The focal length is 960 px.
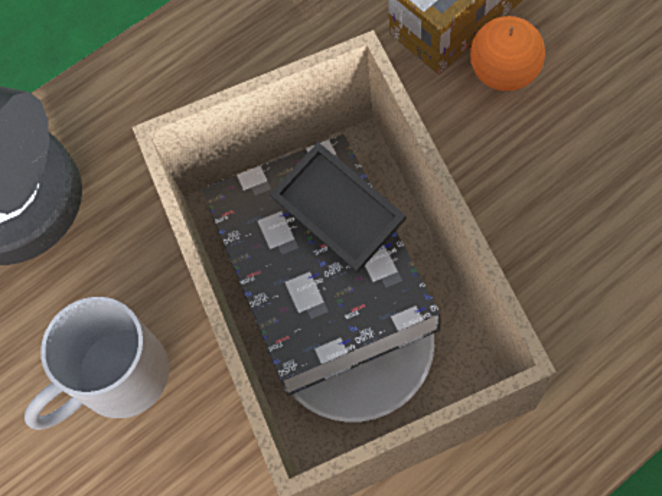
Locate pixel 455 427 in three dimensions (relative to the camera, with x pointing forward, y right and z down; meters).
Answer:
(0.664, 0.086, 0.124)

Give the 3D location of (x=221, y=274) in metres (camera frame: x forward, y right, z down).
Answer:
(0.810, -0.091, 0.022)

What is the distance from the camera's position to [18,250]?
0.806 m

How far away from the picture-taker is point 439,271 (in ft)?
2.609

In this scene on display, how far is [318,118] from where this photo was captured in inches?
32.08

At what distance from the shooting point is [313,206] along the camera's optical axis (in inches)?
29.62

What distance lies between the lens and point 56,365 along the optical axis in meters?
0.736

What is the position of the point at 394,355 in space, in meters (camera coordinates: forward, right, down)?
(0.769, 0.051, 0.086)

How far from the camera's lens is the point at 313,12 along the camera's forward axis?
0.901 m

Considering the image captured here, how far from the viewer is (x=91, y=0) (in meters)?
1.895

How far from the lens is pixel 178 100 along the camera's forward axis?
87.8 centimetres

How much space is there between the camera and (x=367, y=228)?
742 mm
